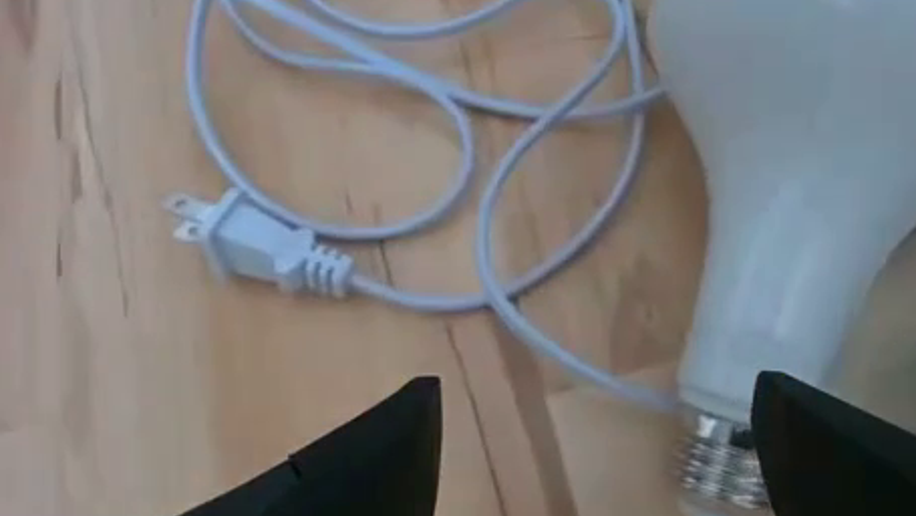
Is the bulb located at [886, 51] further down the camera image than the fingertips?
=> no
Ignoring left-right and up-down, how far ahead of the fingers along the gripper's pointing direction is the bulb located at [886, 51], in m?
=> ~0.030 m
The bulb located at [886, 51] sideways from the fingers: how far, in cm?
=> right by 5.2 cm
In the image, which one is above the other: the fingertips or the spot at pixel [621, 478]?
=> the fingertips
